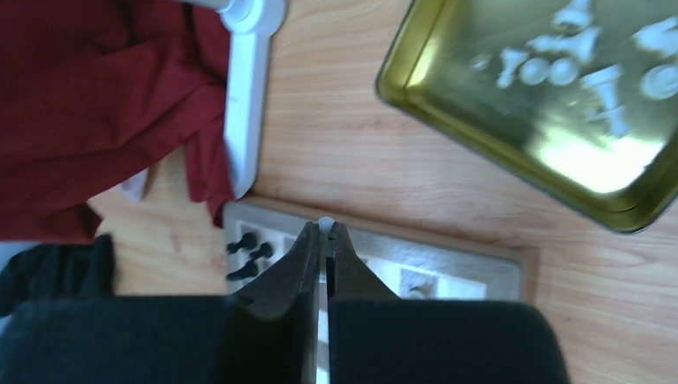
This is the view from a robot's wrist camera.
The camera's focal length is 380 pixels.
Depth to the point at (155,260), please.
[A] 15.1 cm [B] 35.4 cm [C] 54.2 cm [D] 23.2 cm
[C]

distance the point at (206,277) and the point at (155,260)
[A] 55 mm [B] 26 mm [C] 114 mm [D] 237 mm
[C]

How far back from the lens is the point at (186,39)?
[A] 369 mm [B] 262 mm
[A]

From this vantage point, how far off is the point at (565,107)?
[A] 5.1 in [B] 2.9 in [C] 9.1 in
[C]

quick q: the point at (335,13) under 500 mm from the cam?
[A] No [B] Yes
[B]

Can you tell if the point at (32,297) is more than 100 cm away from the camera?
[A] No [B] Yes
[A]

